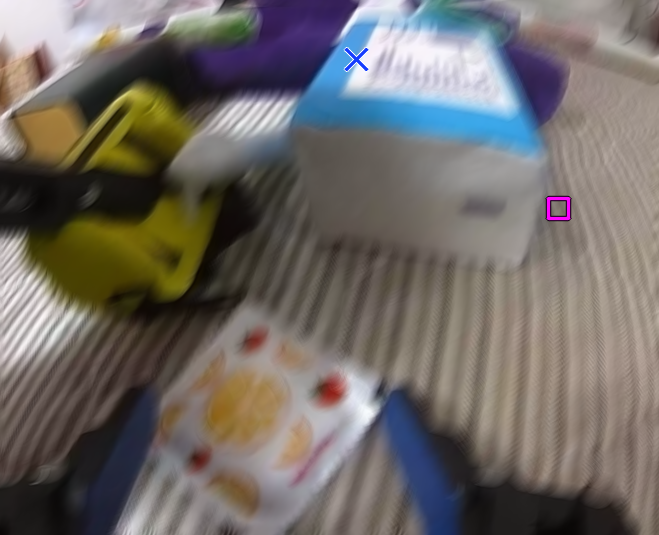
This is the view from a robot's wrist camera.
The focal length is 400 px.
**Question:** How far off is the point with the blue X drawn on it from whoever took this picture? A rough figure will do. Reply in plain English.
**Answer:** Estimated at 0.16 m.

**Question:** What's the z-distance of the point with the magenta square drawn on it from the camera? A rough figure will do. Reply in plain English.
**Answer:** I'd say 0.18 m.

